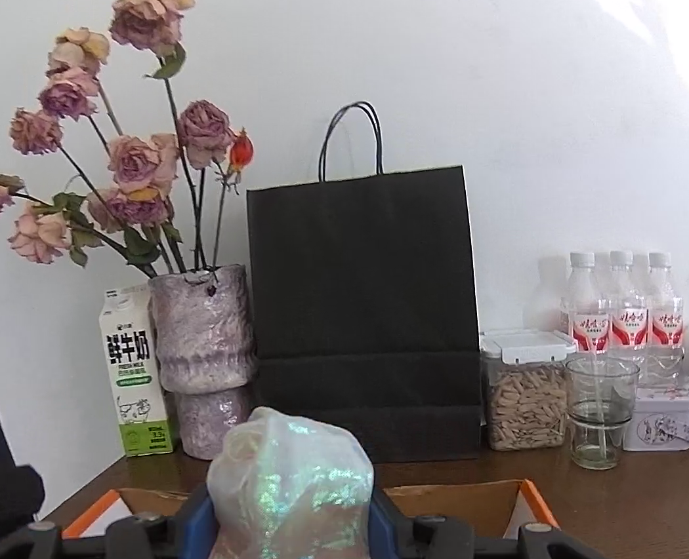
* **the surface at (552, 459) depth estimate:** 19.3 in
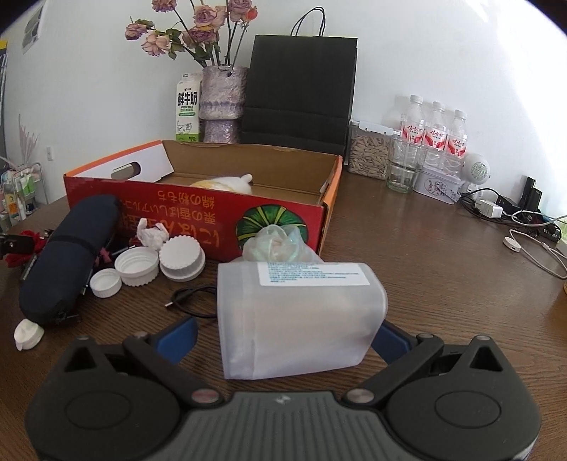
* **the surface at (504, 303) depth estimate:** 8.7 in
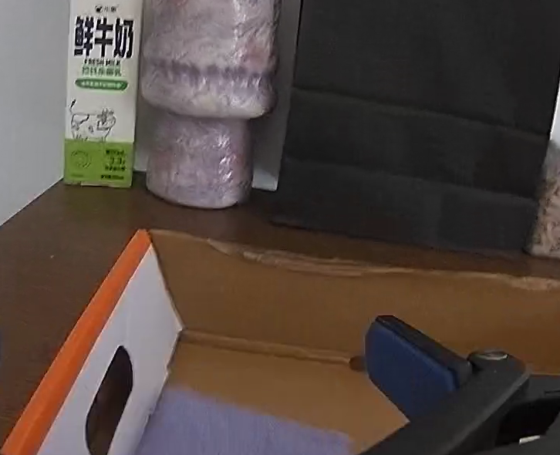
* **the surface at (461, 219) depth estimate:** 21.3 in
